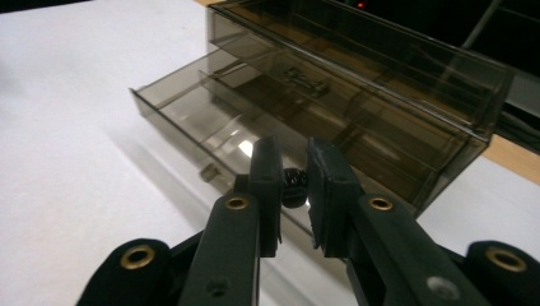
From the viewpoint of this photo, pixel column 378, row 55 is 28.3 centimeters away.
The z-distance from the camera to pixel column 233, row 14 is 23.0 centimeters.
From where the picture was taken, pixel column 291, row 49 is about 20.5 centimeters away.
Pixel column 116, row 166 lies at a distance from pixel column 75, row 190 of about 3.5 centimeters.
